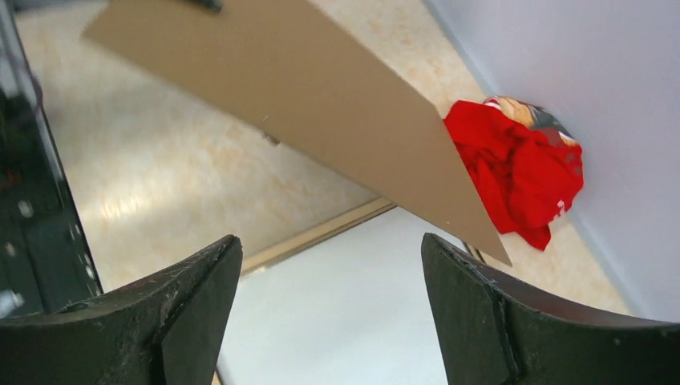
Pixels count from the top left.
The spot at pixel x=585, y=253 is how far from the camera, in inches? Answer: approximately 23.2 inches
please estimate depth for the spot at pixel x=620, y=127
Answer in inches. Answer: approximately 19.9 inches
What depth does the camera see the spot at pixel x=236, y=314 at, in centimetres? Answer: approximately 46.7 centimetres
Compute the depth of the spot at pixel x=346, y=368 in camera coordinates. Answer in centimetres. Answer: approximately 46.9 centimetres
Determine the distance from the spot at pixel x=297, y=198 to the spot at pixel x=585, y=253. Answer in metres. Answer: approximately 0.499 metres
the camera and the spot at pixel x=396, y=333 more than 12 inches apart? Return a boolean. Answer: true
